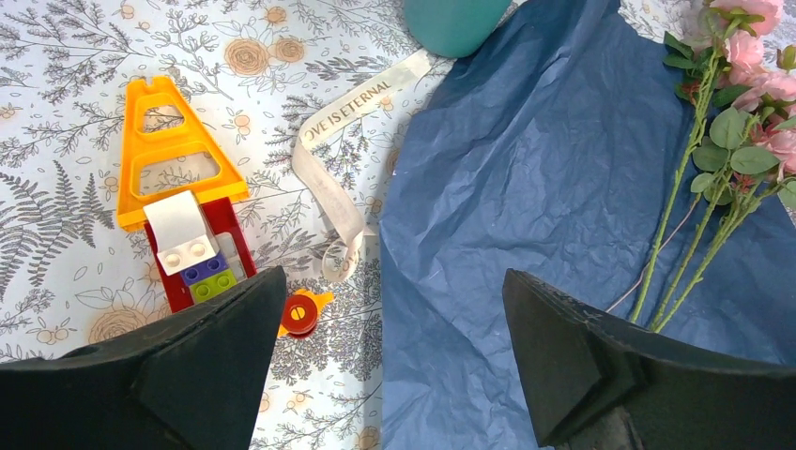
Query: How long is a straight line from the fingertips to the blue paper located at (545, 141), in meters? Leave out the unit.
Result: 0.327
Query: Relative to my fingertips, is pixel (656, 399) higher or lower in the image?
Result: lower
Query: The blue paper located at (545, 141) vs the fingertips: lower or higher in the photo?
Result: higher
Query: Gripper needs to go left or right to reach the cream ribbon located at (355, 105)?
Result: left
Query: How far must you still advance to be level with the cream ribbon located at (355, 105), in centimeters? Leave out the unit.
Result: 26.5
